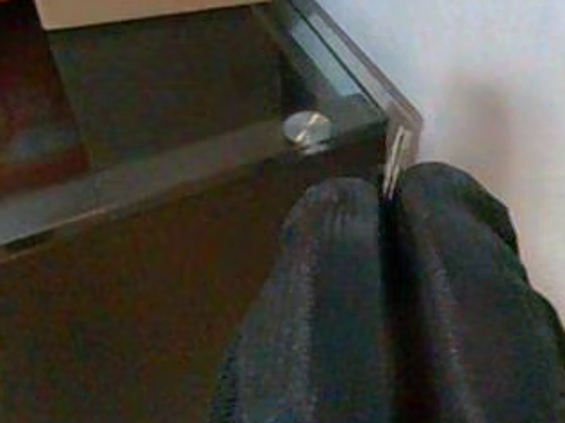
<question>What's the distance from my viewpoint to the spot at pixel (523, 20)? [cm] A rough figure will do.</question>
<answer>Approximately 34 cm.</answer>
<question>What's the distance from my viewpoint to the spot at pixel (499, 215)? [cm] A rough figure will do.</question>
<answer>Approximately 9 cm.</answer>
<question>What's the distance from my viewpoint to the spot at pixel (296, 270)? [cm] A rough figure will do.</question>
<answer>Approximately 7 cm.</answer>
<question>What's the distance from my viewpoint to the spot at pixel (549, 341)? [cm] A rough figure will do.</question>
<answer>Approximately 7 cm.</answer>
